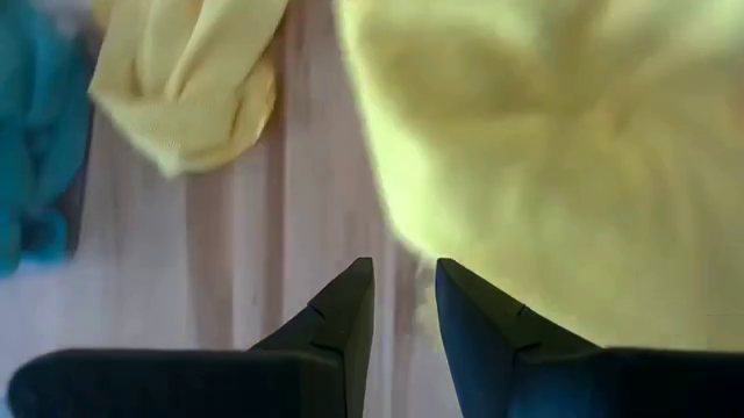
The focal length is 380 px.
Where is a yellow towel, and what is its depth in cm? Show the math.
Pixel: (181, 87)
Endpoints: (91, 88), (273, 88)
Apparent size = 273 - 91 = 182 px
Actual size ≈ 12.6 cm
Distance = focal length · actual size / apparent size = 380 · 12.6 / 182 = 26.3 cm
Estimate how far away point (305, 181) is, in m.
0.283
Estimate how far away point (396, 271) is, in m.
0.272
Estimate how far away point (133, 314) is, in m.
0.320
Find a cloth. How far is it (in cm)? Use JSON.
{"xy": [44, 71], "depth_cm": 28.1}
